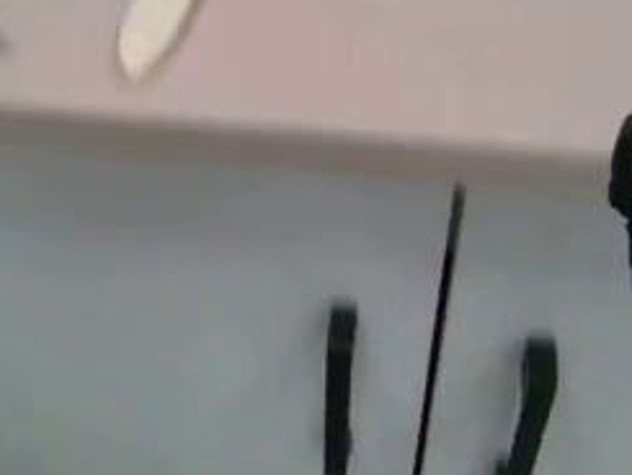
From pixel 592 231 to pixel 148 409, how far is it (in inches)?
9.52

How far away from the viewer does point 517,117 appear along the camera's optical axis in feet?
1.031

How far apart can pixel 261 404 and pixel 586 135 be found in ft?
0.703

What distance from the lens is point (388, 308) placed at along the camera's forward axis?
380mm

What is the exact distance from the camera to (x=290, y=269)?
371 mm

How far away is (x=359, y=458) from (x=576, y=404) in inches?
4.49

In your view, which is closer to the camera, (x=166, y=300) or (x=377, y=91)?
(x=377, y=91)

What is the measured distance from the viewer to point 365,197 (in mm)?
340

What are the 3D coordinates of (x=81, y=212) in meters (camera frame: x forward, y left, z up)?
(0.360, 0.103, 0.010)

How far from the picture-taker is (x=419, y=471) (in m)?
0.463

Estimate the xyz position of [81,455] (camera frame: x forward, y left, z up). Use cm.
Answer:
(48.7, 13.6, -12.5)

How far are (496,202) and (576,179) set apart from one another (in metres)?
0.035

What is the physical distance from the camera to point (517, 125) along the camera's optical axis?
0.310 meters

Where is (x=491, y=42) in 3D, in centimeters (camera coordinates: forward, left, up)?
(35.6, -7.2, 8.2)

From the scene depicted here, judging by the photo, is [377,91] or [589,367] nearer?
[377,91]

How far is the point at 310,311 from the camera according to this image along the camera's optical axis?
38.6 cm

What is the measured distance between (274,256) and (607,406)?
0.170m

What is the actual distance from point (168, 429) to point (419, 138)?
9.37 inches

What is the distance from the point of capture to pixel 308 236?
0.357m

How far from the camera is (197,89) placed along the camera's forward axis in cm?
31.9
